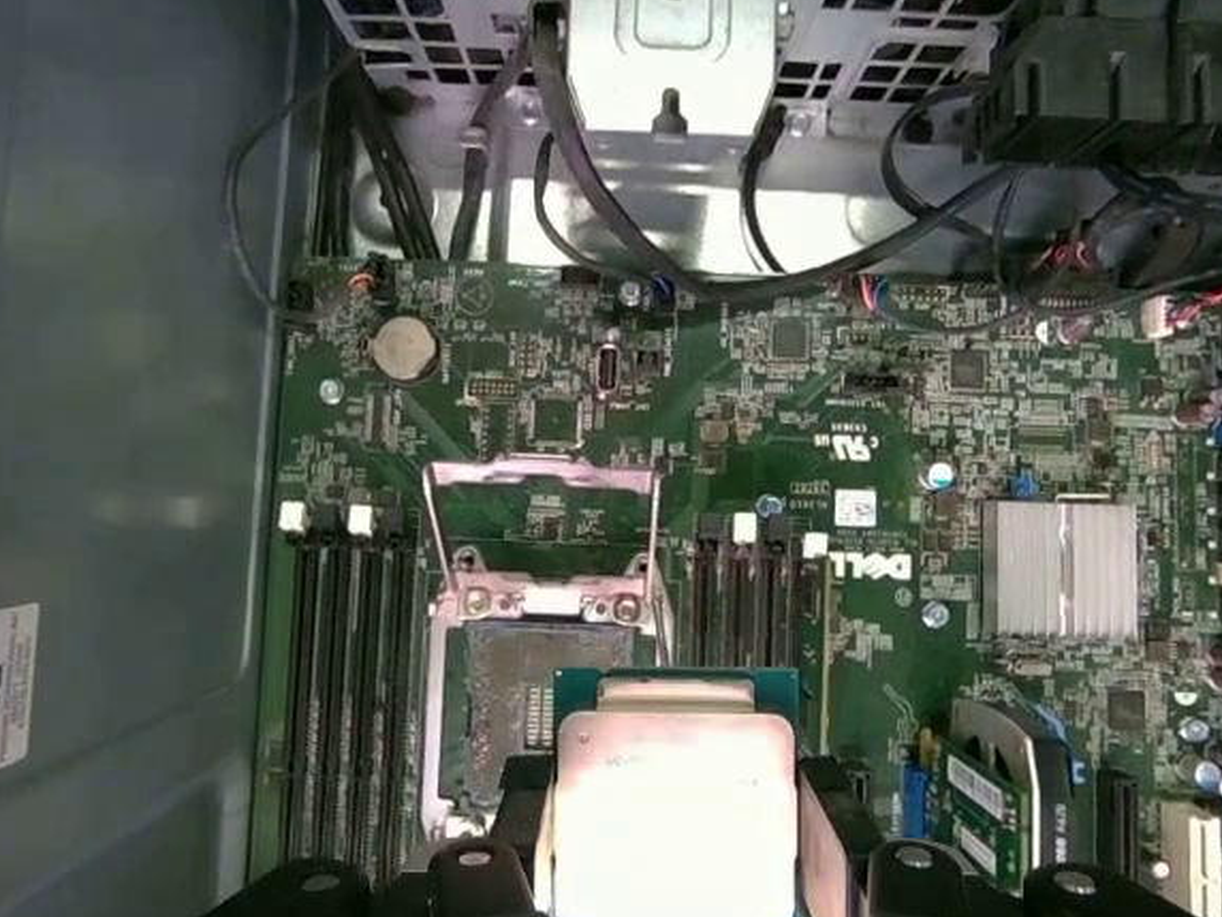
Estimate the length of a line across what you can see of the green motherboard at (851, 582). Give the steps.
True size ≈ 30.0 cm
Edges: (269, 565), (1213, 594)
Apparent size = √((1213 − 269)² + (594 − 565)²) = 944 px
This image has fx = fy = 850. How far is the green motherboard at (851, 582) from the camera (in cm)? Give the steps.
Depth = focal length × true size / apparent size = 850 × 30.0 / 944 = 27.0 cm
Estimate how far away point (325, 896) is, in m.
0.096
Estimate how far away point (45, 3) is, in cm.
14.9
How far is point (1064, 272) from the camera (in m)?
0.270
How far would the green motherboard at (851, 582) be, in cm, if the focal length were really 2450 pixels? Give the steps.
Depth = focal length × true size / apparent size = 2450 × 30.0 / 944 = 77.9 cm
